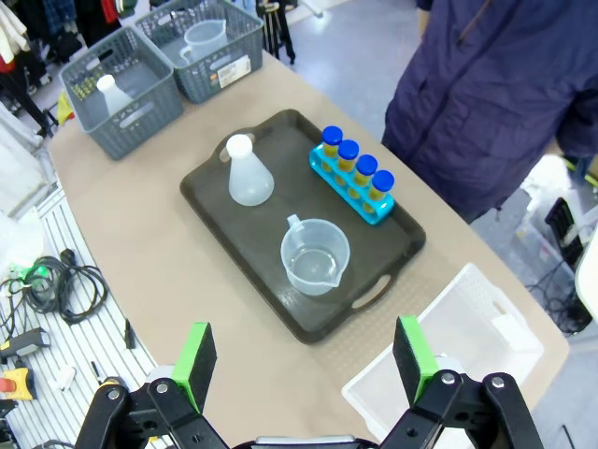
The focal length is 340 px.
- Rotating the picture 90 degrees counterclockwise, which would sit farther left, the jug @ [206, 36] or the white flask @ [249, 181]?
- The jug.
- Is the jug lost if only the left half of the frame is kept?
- No.
